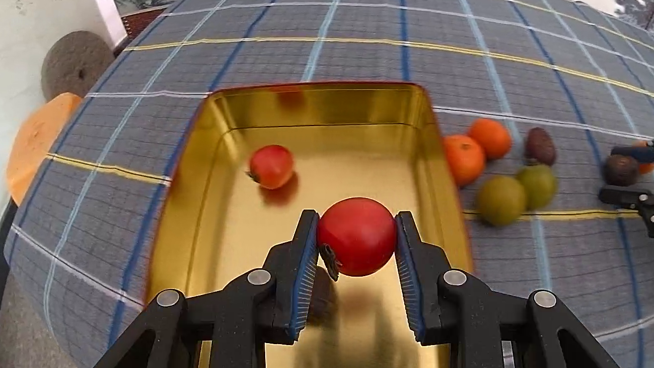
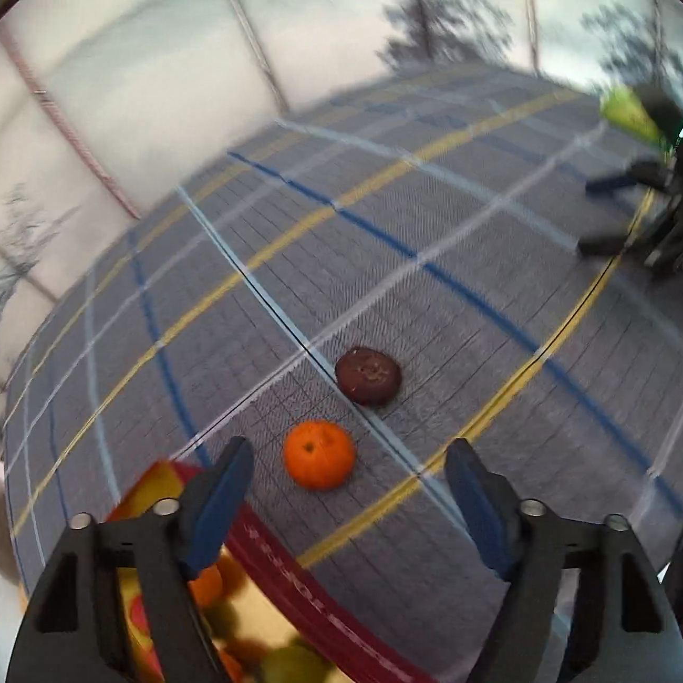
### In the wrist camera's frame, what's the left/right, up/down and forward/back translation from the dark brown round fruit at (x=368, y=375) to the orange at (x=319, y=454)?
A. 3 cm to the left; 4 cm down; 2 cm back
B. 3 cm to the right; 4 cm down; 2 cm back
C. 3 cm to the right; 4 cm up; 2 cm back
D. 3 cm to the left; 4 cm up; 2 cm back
A. 3 cm to the left; 4 cm down; 2 cm back

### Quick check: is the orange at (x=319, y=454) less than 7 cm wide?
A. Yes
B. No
A. Yes

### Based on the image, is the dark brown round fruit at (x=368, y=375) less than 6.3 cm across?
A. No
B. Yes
B. Yes

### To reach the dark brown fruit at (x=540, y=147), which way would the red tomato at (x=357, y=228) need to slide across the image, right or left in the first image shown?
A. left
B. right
B. right

